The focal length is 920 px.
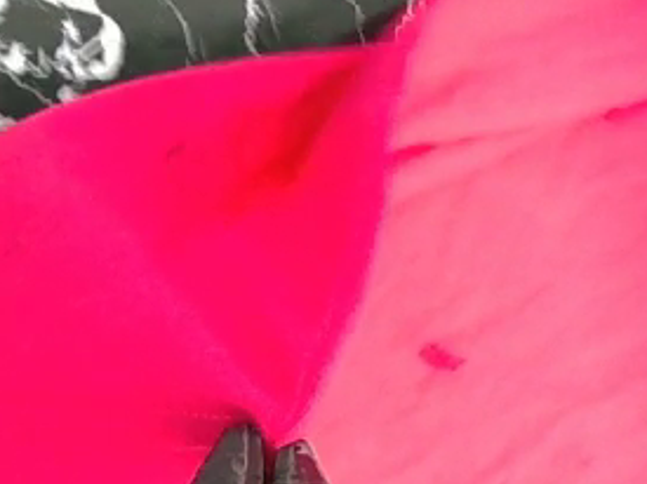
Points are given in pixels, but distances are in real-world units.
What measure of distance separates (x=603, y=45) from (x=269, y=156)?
166 mm

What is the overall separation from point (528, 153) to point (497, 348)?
0.080 m

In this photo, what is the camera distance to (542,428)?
14.43 inches

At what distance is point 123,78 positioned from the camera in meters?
0.304

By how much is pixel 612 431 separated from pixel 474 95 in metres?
0.151

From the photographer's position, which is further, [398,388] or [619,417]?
[619,417]

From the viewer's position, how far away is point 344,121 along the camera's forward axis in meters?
0.324

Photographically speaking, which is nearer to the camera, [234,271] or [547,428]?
[234,271]

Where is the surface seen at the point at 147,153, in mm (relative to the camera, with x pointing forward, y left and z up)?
(289, 55, 27)

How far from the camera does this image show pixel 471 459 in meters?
0.349

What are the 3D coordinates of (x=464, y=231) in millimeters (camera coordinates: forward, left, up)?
(361, -54, 3)

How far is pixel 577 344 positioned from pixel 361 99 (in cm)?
14.0

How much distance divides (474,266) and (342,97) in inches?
3.37

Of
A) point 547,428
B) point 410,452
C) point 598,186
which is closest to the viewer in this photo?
point 410,452

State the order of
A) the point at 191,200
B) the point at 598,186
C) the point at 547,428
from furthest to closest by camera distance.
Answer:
the point at 598,186
the point at 547,428
the point at 191,200

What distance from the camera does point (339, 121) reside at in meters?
0.323

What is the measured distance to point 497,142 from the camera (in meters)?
0.371

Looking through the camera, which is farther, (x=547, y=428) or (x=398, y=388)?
(x=547, y=428)

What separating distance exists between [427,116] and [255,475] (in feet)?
0.806

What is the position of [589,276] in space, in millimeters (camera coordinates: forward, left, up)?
(388, -110, -15)

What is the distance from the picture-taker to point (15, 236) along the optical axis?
25.9 centimetres

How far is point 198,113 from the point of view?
299mm

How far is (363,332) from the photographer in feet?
1.096
